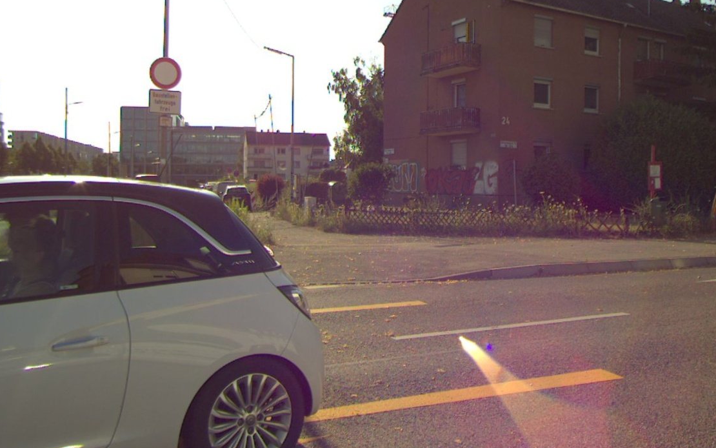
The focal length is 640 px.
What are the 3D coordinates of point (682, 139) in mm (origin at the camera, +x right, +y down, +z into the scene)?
(13308, -3356, 25921)

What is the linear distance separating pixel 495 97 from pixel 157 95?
19.1 m

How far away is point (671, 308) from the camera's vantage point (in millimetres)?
7431

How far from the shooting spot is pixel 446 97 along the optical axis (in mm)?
30678

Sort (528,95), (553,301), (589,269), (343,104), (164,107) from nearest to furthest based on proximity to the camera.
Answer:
(553,301), (589,269), (164,107), (528,95), (343,104)

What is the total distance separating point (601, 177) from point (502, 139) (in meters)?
4.44

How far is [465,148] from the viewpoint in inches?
1169

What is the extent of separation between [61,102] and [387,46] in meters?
32.1

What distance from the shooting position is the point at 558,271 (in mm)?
10244

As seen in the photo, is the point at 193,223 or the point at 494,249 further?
the point at 494,249

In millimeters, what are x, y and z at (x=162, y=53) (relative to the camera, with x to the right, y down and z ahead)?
(-3695, -3100, 11810)

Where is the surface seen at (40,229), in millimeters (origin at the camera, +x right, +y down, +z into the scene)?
(-1778, 28, 3563)

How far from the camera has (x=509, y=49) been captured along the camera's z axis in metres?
28.1

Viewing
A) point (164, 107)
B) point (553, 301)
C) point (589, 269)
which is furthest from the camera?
point (164, 107)

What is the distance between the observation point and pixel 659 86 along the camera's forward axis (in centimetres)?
3385

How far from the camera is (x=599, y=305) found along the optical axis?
7.48 metres

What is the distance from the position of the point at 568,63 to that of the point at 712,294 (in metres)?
24.0

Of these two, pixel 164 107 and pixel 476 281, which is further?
pixel 164 107

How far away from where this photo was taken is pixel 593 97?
31.4 m

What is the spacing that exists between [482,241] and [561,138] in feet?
60.2

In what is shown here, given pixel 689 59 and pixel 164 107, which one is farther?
pixel 689 59

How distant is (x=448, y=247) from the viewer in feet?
41.3

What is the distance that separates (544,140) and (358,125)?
25.6 metres
